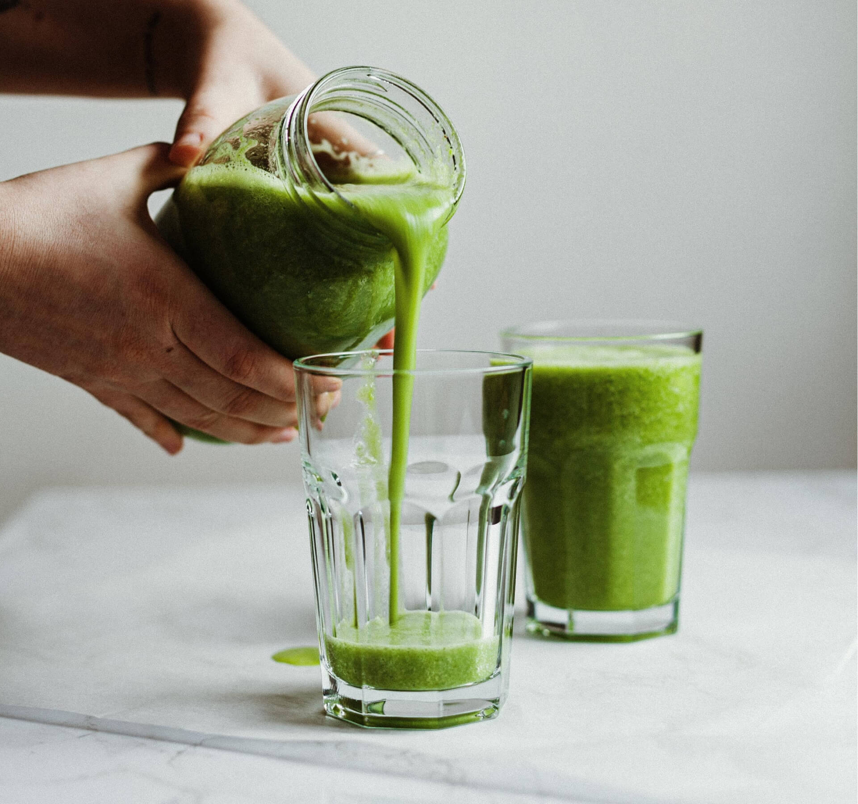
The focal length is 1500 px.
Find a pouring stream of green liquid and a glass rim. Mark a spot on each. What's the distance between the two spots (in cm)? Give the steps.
Pouring stream of green liquid: at (412, 254), depth ≈ 56.2 cm
Glass rim: at (415, 371), depth ≈ 54.4 cm
Offset in the image plane ≈ 4.4 cm
Depth offset = 56.2 − 54.4 = 1.8 cm
Straight-line distance = √(offset in the image plane² + depth offset²) = √(4.4² + 1.8²) = 4.8 cm
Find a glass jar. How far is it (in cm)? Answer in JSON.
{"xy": [308, 211], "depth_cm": 56.2}
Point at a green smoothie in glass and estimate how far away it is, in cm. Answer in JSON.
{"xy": [608, 475], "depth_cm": 65.6}
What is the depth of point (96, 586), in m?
0.747
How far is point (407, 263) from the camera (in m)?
0.563
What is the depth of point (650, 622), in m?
0.668
